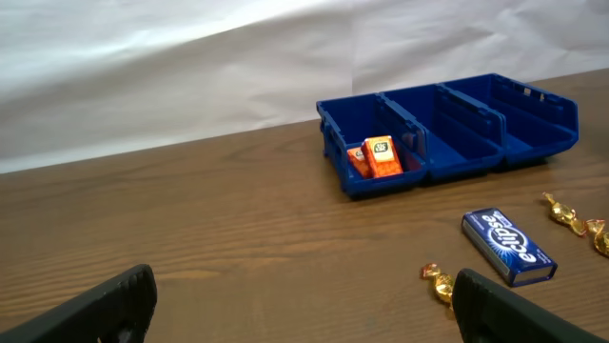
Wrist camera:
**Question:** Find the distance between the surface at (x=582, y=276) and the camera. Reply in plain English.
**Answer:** The distance from the camera to the surface at (x=582, y=276) is 26.8 cm.

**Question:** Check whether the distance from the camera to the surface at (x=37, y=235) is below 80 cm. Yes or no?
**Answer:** Yes.

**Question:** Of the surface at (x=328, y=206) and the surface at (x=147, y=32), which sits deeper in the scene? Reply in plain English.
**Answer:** Of the pair the surface at (x=328, y=206) and the surface at (x=147, y=32), the one farther out is the surface at (x=147, y=32).

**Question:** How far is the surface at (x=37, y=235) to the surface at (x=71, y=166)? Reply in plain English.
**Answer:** The surface at (x=37, y=235) and the surface at (x=71, y=166) sit about 21.1 cm from each other.

